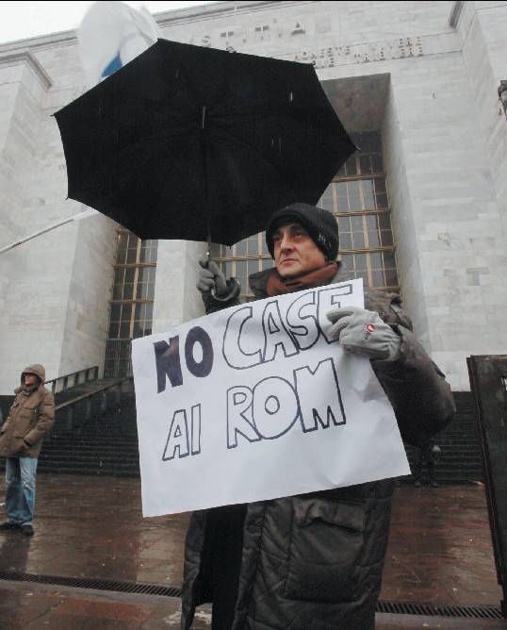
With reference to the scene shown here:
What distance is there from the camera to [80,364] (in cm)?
1808

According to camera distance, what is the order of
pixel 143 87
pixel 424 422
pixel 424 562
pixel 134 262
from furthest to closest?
pixel 134 262
pixel 424 562
pixel 143 87
pixel 424 422

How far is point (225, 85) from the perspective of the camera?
2.14m

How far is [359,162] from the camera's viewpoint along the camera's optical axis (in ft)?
68.8

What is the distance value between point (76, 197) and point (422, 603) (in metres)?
3.43

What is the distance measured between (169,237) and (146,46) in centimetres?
118

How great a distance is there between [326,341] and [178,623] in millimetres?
2029

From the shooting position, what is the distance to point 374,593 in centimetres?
131

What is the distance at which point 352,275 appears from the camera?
5.42ft

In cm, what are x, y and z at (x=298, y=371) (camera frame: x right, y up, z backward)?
(17, -21, -153)

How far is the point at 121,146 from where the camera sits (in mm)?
2385

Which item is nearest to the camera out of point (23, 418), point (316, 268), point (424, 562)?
point (316, 268)

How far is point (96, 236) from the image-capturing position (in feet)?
64.9

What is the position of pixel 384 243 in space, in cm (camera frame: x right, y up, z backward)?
(616, 333, -1936)

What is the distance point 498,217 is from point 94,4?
16138 millimetres

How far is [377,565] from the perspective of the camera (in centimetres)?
132

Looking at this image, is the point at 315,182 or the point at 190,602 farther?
the point at 315,182

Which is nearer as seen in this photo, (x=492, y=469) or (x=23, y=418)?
(x=492, y=469)

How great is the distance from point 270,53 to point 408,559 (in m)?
20.6

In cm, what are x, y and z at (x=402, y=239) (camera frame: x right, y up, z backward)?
(621, 315, -1719)

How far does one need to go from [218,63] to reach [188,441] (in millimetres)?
1784

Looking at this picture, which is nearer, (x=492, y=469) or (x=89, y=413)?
(x=492, y=469)

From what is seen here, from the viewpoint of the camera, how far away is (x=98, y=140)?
2373mm
